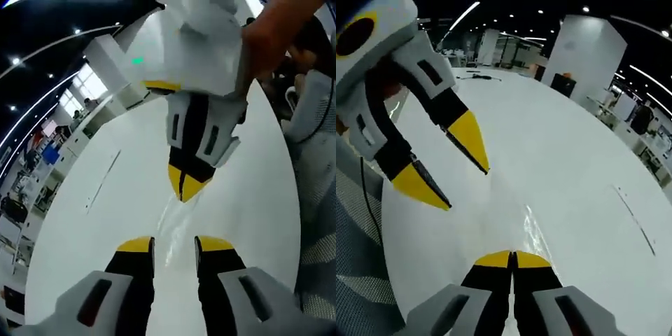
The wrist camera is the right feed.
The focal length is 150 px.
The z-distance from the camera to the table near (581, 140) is 52.8 centimeters.
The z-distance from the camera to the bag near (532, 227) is 23.2 centimeters.
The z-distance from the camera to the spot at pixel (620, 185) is 38.6 centimeters.
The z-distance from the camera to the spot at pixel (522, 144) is 39.6 centimeters.
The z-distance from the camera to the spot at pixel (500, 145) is 37.0 centimeters.
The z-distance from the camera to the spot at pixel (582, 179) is 35.5 centimeters.
